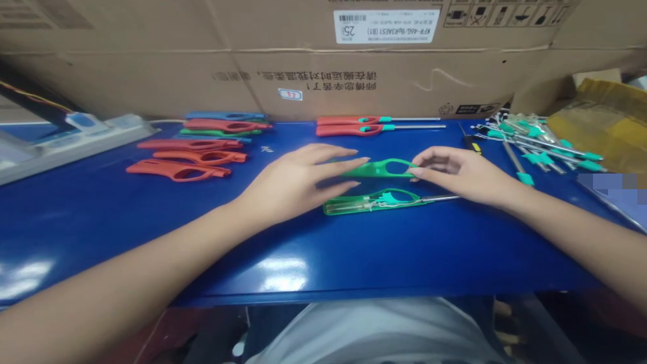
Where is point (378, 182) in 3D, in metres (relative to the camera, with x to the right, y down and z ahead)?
(0.085, 0.000, 0.312)

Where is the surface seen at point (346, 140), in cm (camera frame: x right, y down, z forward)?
(4.5, -10.7, 39.8)

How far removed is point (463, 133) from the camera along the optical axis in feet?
1.195

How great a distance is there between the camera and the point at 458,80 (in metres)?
0.314

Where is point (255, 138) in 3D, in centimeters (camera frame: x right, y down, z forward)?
(-12.8, -11.2, 42.4)

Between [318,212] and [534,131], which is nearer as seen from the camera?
[318,212]

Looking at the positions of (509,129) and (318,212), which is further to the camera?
(509,129)

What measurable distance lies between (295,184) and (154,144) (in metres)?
0.324

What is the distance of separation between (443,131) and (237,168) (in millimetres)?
398

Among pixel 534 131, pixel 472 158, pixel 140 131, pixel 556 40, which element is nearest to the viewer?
pixel 472 158

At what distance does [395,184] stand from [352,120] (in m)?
0.211

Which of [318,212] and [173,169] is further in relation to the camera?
[173,169]

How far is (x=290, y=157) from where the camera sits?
0.240 metres

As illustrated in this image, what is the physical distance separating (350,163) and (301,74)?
25.4cm

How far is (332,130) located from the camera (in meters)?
0.397

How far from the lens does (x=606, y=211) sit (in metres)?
0.236

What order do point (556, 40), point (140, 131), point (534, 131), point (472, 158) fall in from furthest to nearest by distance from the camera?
point (140, 131) → point (534, 131) → point (556, 40) → point (472, 158)

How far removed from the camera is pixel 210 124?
0.422 m

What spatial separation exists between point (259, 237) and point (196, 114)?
1.237ft

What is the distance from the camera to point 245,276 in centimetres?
25.8

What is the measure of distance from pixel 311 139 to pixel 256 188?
0.211m

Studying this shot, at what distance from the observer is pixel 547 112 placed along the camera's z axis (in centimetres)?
36.7

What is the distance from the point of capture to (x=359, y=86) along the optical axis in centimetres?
35.6
